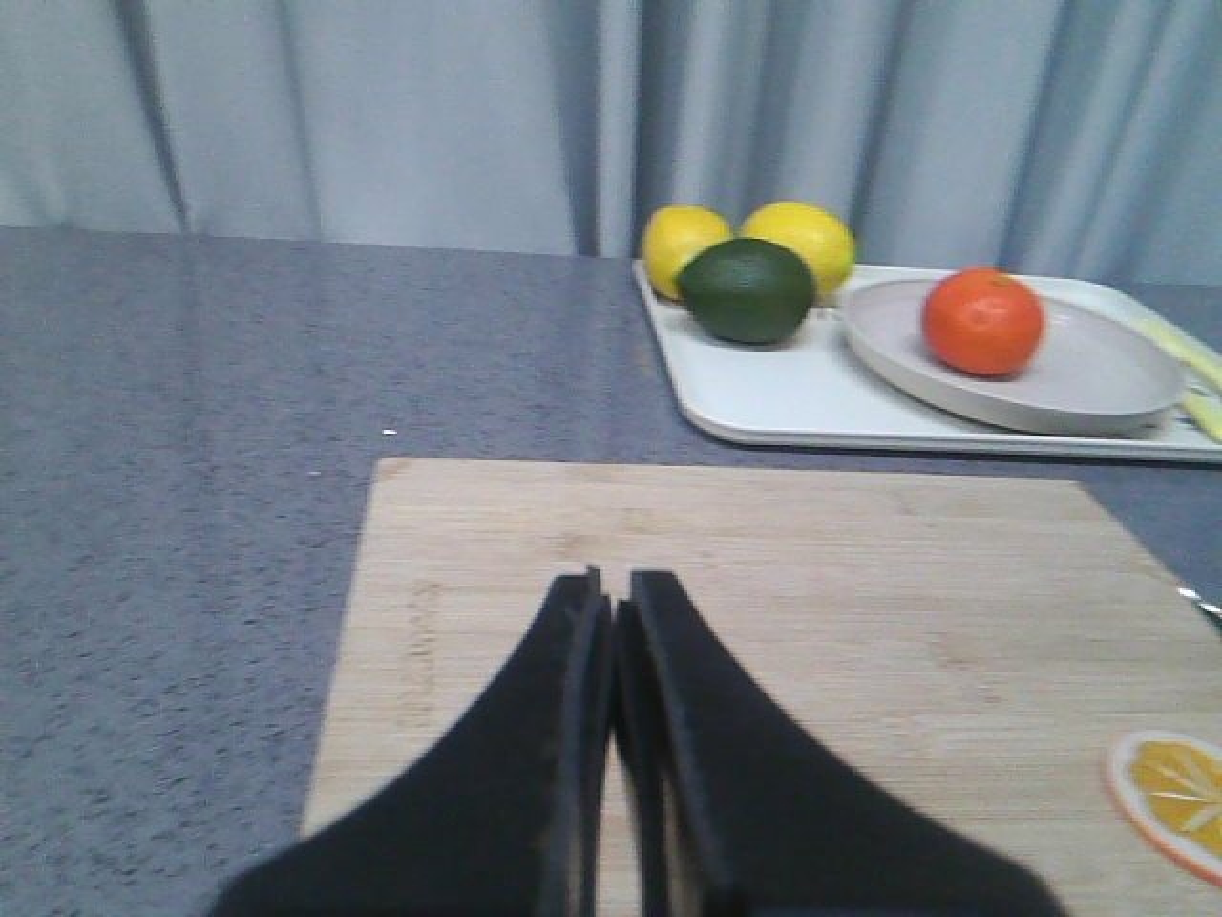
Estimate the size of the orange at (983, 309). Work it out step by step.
Actual span ≈ 6.6 cm
Edges: (983, 268), (983, 375)
Span in pixels = 375 − 268 = 107 px
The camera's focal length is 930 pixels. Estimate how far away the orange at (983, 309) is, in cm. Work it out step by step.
Distance from the camera = focal length × actual span / span in pixels = 930 × 6.6 / 107 = 57.4 cm
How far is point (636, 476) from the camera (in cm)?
41.6
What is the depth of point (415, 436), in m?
0.459
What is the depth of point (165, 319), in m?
0.547
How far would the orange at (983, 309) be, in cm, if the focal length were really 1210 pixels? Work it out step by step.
Distance from the camera = focal length × actual span / span in pixels = 1210 × 6.6 / 107 = 74.6 cm
